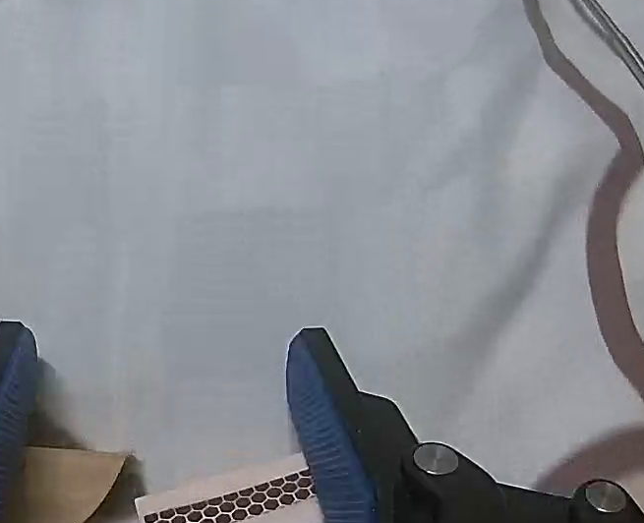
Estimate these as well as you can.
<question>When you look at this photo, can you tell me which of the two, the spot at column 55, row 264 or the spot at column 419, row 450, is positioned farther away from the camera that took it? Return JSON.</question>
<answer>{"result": "spot at column 55, row 264"}</answer>
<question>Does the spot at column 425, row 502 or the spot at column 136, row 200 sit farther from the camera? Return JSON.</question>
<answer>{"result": "spot at column 136, row 200"}</answer>
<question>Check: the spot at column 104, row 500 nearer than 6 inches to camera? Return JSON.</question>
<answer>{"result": true}</answer>
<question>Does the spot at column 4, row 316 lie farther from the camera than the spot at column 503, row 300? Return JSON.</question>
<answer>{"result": false}</answer>
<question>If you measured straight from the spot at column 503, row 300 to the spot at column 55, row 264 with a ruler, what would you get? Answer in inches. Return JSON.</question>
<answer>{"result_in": 3.9}</answer>
